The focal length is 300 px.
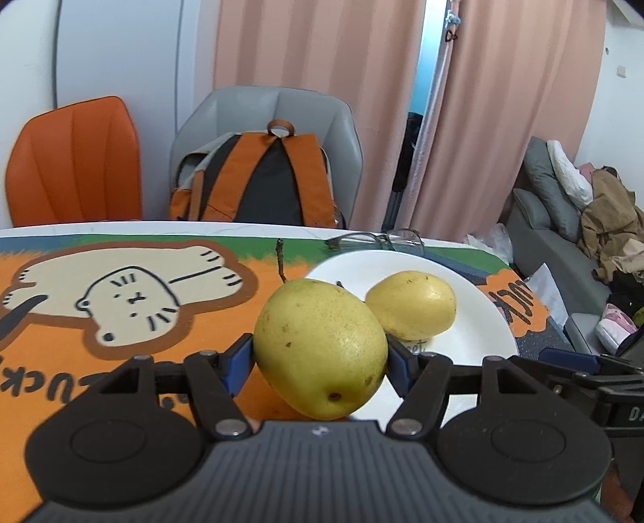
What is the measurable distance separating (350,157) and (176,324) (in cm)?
54.0

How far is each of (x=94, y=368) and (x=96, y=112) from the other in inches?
33.80

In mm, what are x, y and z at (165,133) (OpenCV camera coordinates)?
(-488, -430, 793)

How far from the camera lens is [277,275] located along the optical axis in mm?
321

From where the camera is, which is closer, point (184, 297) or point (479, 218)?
point (184, 297)

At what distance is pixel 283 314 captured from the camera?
125mm

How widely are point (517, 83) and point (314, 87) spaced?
3.832ft

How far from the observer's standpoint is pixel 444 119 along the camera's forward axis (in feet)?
4.239

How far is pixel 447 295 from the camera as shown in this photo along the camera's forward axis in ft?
0.765

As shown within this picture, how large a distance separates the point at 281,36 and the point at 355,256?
4.058 feet

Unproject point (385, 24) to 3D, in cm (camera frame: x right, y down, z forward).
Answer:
(30.4, -111.4, 100.1)

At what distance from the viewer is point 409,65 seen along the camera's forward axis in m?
1.133

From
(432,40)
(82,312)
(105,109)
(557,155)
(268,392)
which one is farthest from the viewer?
(557,155)

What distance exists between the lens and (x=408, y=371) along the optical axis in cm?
10.7

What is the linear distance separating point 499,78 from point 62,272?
187.0 centimetres

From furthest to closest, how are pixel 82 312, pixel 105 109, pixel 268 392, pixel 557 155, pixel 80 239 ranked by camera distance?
pixel 557 155, pixel 105 109, pixel 80 239, pixel 82 312, pixel 268 392

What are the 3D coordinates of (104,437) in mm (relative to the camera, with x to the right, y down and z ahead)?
(-48, 38, 46)

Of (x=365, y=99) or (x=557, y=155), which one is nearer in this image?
(x=365, y=99)

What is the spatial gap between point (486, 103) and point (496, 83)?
146 millimetres

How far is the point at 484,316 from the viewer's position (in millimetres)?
262

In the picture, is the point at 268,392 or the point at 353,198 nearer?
the point at 268,392

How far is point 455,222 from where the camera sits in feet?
5.659

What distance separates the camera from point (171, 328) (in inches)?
9.52
